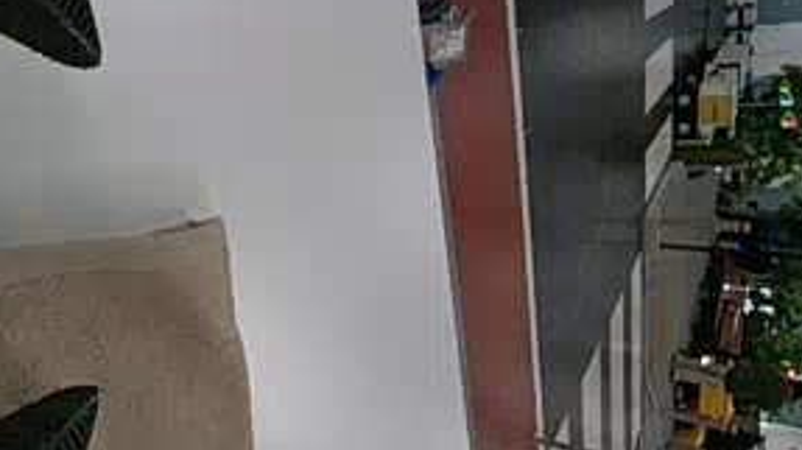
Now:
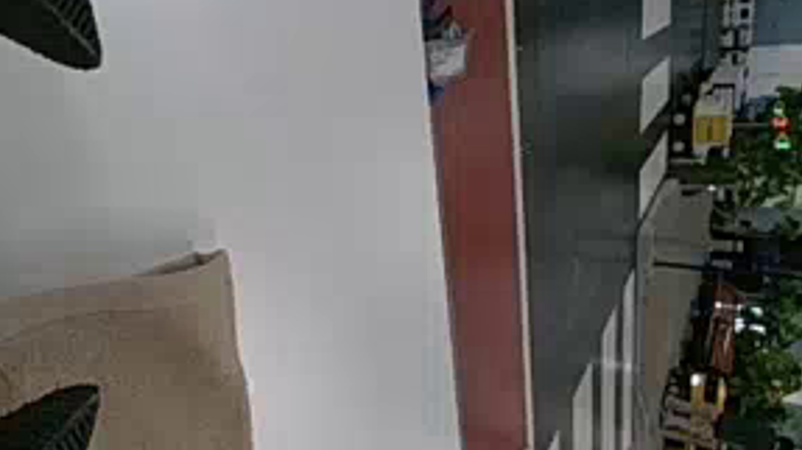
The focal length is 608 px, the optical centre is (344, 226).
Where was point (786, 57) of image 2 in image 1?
[792, 35]
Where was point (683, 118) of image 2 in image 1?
[687, 99]
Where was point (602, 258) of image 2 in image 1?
[608, 241]
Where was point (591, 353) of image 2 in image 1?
[598, 336]
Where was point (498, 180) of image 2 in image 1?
[502, 163]
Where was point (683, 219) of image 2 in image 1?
[689, 201]
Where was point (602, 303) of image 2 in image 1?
[609, 286]
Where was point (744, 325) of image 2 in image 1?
[753, 306]
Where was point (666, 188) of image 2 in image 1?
[671, 170]
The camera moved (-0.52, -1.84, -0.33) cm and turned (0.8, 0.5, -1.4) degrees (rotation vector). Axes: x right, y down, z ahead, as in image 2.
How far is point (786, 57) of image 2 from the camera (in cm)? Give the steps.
In image 1: (792, 35)
Lens distortion: small
Without the rotation = (792, 35) rotated by (-0.8, -0.5, 1.4) degrees = (786, 56)
Parallax in y = 56 - 57 = -1 px, too small to triangulate
Estimated depth ≈ 1132.3 cm
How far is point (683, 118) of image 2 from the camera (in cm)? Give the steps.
In image 1: (687, 99)
Lens distortion: small
Without the rotation = (687, 99) rotated by (-0.8, -0.5, 1.4) degrees = (682, 117)
Parallax in x = 682 - 683 = -1 px, too small to triangulate
Estimated depth ≈ 801.9 cm
